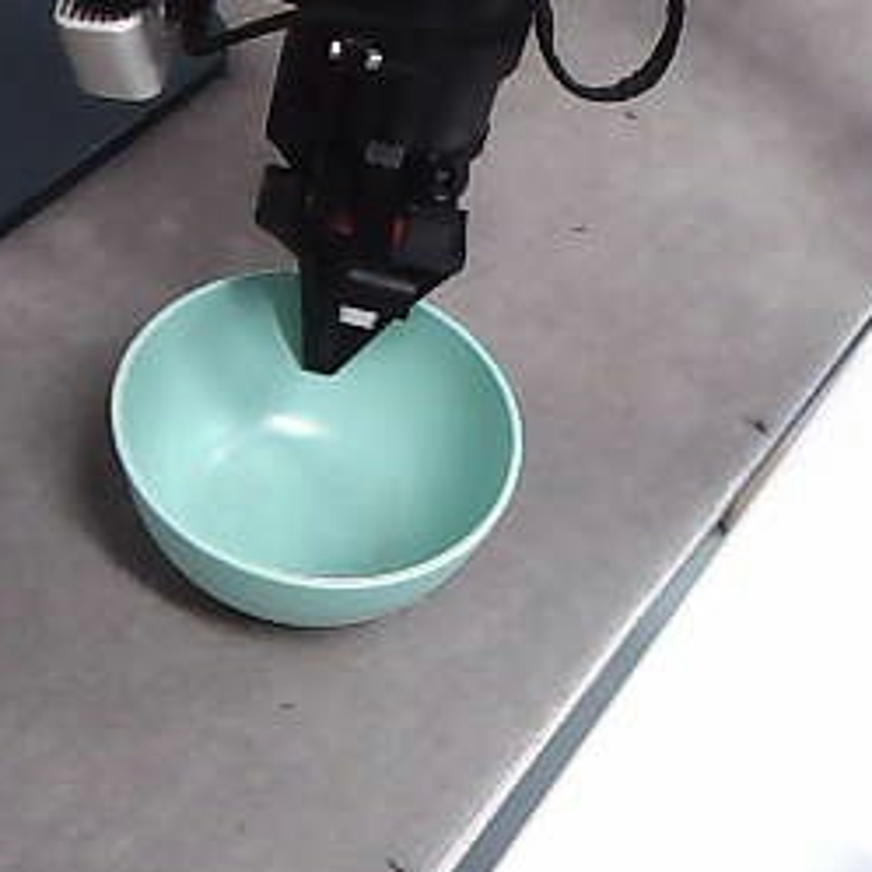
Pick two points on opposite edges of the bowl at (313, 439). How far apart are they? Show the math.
True size ≈ 12.0 cm
Opposite edges: (109, 402), (506, 506)
Size in pixels = √((506 - 109)² + (506 - 402)²) = 410 px
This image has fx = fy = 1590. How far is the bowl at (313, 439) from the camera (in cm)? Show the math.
Depth = focal length · true size / size in pixels = 1590 · 12.0 / 410 = 46.5 cm
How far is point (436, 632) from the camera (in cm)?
49.4
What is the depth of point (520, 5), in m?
0.415
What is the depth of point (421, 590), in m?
0.465
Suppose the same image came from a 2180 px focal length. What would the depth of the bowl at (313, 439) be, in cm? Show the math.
Depth = focal length · true size / size in pixels = 2180 · 12.0 / 410 = 63.8 cm
